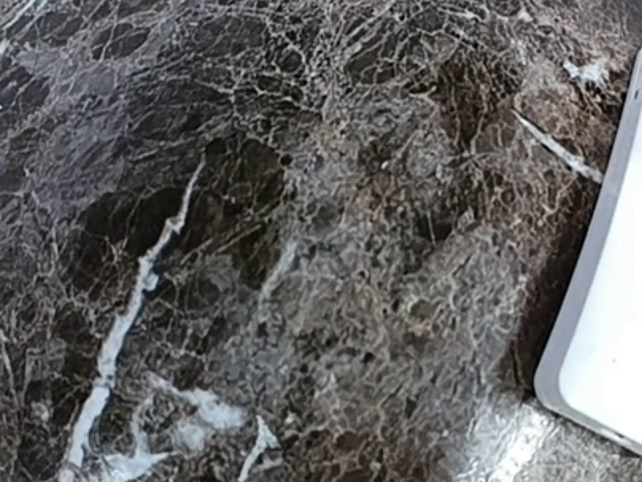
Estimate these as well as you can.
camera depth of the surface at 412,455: 5.3 in
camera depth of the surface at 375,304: 5.7 in
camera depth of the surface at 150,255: 5.7 in
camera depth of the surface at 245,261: 5.8 in
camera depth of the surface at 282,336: 5.6 in
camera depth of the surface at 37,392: 5.3 in
